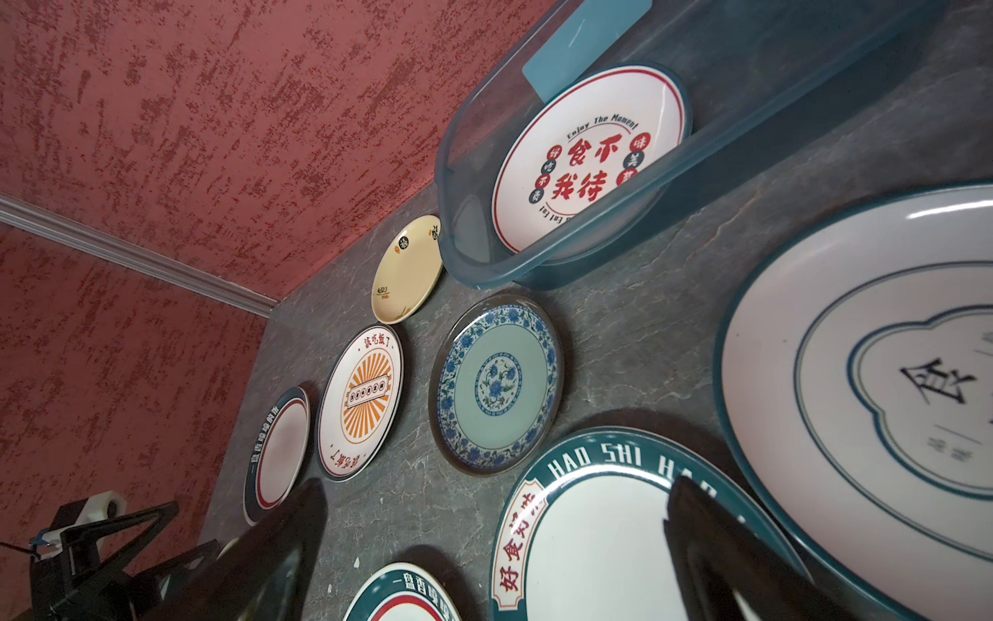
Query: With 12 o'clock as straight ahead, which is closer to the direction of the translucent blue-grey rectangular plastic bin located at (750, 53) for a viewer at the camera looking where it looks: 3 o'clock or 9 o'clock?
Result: 3 o'clock
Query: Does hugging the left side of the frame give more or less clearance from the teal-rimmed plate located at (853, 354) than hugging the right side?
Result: more
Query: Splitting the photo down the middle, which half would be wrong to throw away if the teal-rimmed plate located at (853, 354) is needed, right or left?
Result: right
